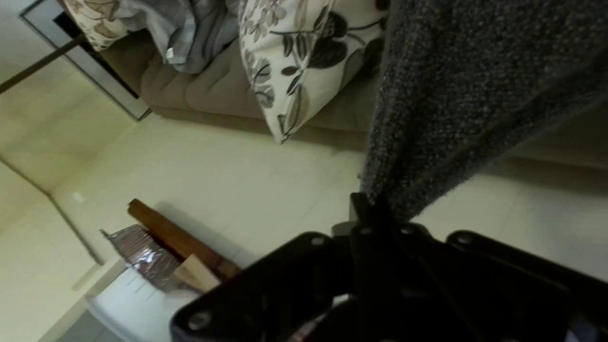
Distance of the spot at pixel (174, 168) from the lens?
Approx. 41.3 in.
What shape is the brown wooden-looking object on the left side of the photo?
It is long and narrow, like a bar.
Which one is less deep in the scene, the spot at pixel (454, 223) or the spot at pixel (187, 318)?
The spot at pixel (187, 318).
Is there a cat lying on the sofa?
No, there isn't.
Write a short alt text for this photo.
A black gripper holds a dark grey cloth near a sofa with patterned cushions, seen at a tilted angle.
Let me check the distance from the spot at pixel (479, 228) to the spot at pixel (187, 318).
Approx. 19.8 in.
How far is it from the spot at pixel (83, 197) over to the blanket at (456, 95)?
Approx. 52.6 in.
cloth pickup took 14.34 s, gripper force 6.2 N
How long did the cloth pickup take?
The cloth pickup took 14.34 s.
